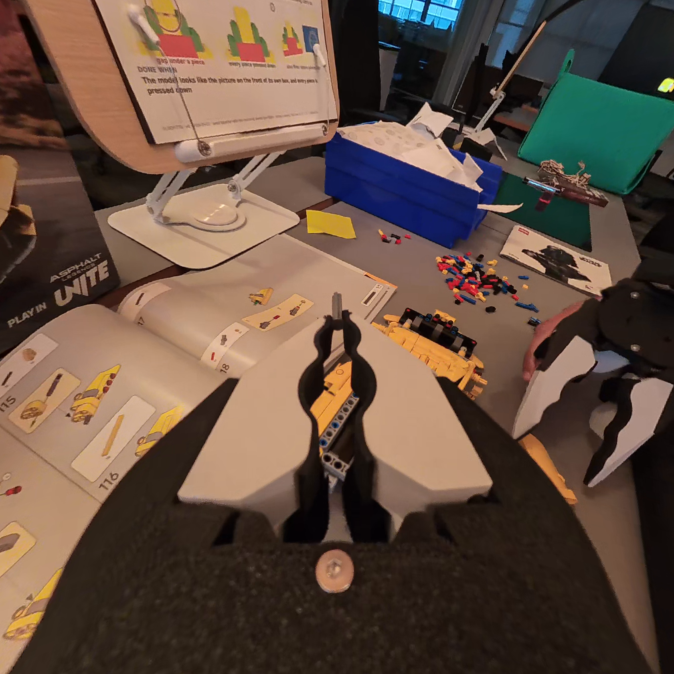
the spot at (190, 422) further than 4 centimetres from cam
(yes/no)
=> Yes
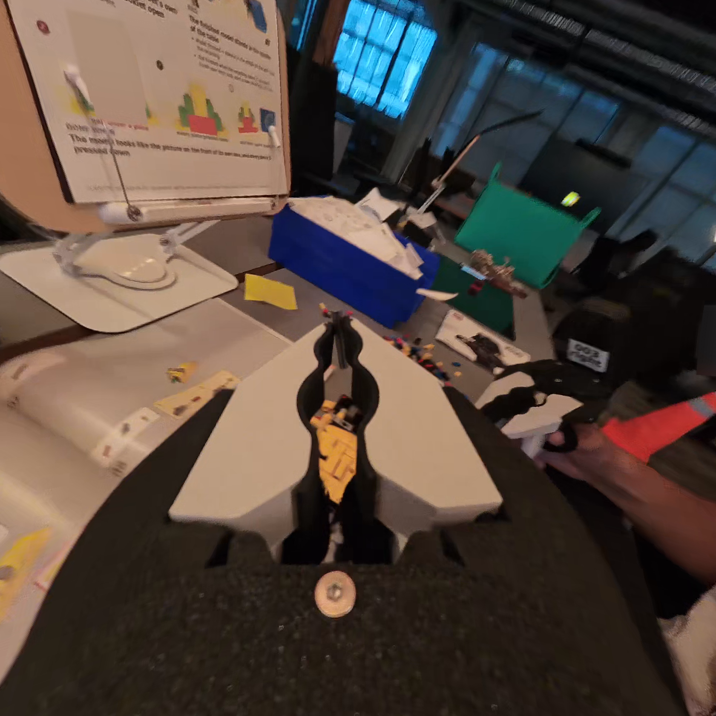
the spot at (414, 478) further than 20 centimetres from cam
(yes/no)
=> No
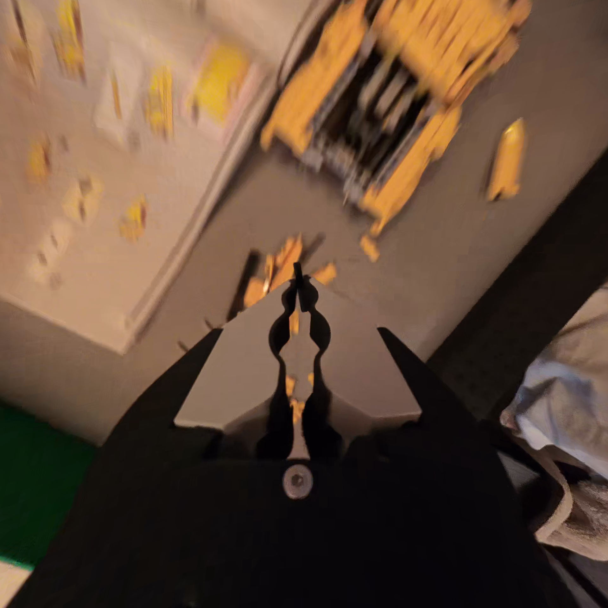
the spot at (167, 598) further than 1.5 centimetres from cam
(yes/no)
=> Yes
